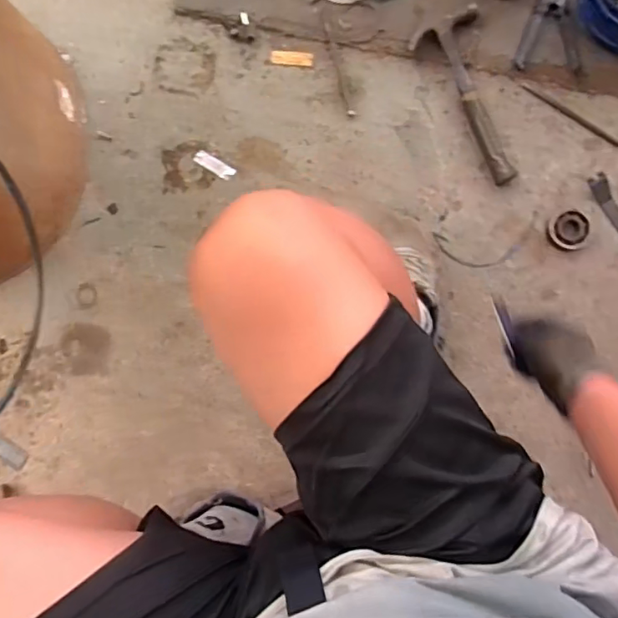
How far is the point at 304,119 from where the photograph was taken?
1044mm

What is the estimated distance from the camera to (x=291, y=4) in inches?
42.63

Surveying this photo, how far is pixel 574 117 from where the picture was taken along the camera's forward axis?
1.062m

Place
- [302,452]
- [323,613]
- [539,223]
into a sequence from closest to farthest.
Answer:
[323,613], [302,452], [539,223]

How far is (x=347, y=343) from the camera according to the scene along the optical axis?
1.315ft

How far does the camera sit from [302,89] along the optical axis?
3.473 ft

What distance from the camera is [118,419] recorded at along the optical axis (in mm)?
975

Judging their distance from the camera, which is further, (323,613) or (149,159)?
(149,159)

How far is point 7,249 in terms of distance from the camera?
0.937 m

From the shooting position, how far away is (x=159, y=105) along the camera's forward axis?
3.498ft

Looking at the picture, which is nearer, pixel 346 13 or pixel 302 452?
pixel 302 452

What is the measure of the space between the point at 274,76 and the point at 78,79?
0.396 metres

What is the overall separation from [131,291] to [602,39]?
99.6 cm

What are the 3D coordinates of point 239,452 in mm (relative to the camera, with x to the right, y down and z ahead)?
(-127, 259, 953)

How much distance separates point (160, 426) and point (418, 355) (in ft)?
2.227

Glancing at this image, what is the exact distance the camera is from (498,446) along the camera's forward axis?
460mm

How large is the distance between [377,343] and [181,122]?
81.6 centimetres

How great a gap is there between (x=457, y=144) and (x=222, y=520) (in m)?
0.784

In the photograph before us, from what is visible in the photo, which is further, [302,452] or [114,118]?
[114,118]

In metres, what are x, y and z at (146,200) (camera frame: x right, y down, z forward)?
(-0.317, -0.210, 1.037)

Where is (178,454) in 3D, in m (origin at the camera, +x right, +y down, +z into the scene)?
(-0.241, 0.268, 0.965)

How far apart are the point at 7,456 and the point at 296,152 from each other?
0.801 meters

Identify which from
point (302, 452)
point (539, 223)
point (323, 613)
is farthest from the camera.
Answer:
point (539, 223)
